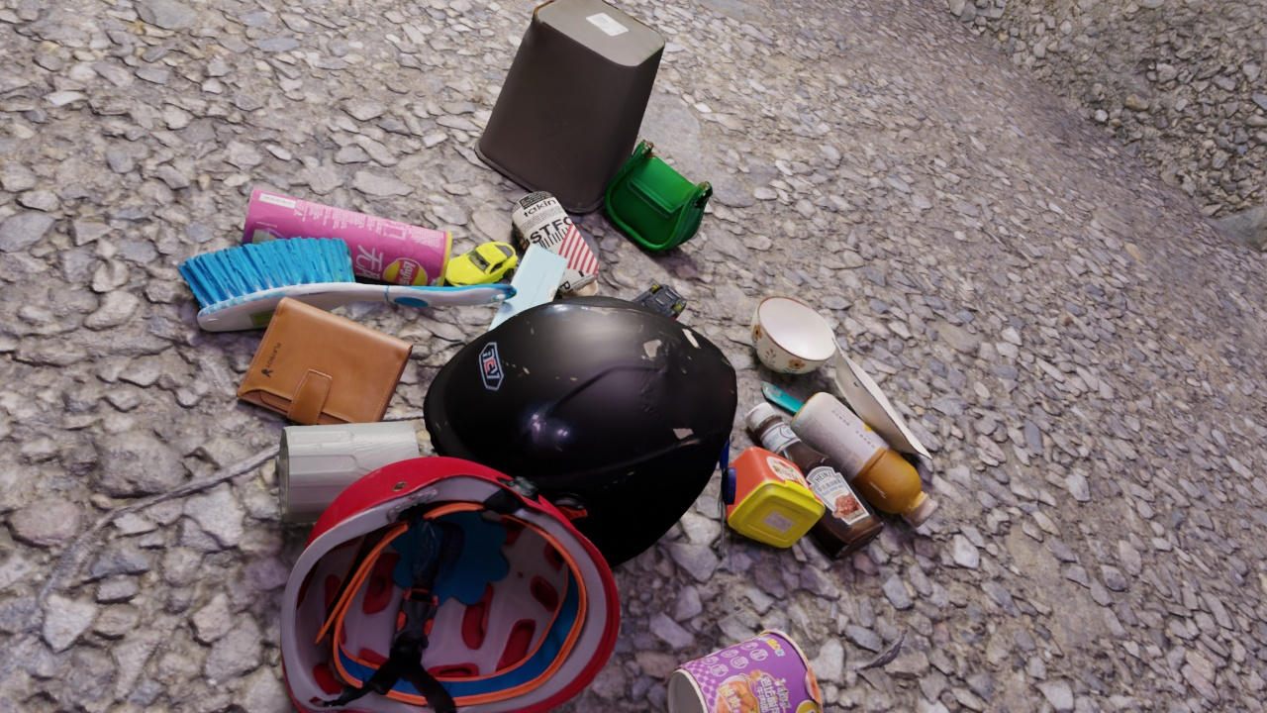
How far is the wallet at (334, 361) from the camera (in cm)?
85.5
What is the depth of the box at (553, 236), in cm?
114.1
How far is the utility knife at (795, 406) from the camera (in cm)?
113.6
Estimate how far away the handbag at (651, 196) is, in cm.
124.4
